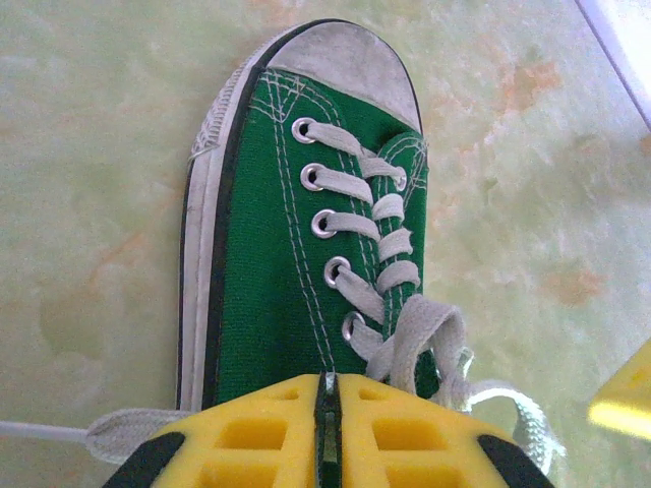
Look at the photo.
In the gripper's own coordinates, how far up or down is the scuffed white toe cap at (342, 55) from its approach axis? up: 6.1 cm
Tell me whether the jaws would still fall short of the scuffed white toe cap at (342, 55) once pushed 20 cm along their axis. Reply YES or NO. NO
